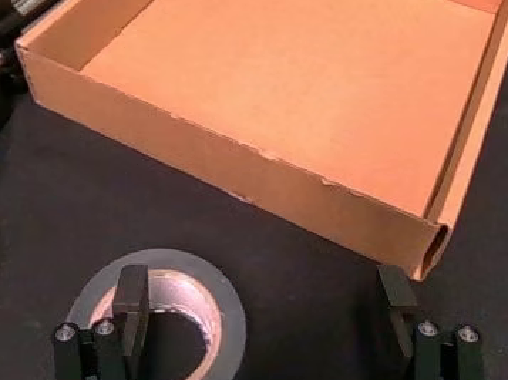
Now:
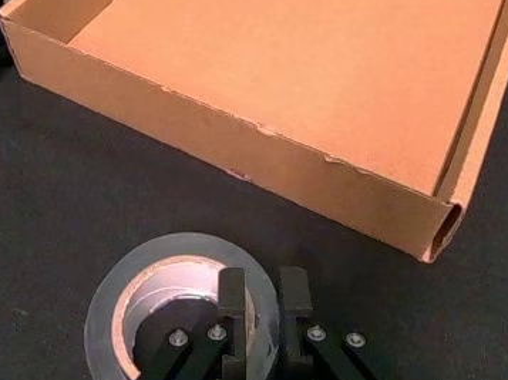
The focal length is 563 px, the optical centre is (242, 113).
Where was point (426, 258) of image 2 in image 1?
[416, 276]
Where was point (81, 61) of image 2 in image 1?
[94, 89]
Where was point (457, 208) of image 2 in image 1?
[444, 229]
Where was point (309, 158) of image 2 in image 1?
[307, 181]
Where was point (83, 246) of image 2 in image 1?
[94, 263]
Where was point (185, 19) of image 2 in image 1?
[190, 49]
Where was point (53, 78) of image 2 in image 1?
[66, 104]
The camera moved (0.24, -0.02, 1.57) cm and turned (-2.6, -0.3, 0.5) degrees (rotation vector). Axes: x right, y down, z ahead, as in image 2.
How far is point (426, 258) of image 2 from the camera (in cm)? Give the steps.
Match in image 1: (416, 276)
Lens distortion: small
Without the rotation = (416, 276) rotated by (2.6, 0.3, -0.5) degrees = (418, 247)
Shift in y = 247 − 258 = -11 px
Pixels from centre = 247 − 113 = 134 px
Depth = (focal length × move down − pixels from centre × move ahead) ÷ shift = (563 × (-0.02) − 134 × 1.57) ÷ (-11) = (-11.26 − 210.38) ÷ (-11) = -221.64 ÷ (-11) = 20.1 cm
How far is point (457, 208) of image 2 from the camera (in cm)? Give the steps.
Match in image 1: (444, 229)
Lens distortion: small
Without the rotation = (444, 229) rotated by (2.6, 0.3, -0.5) degrees = (447, 201)
Shift in x = 447 − 457 = -10 px
Pixels from centre = 447 − 242 = 205 px
Depth = (focal length × move right − pixels from centre × move ahead) ÷ shift = (563 × 0.24 − 205 × 1.57) ÷ (-10) = (135.12 − 321.85) ÷ (-10) = -186.73 ÷ (-10) = 18.7 cm
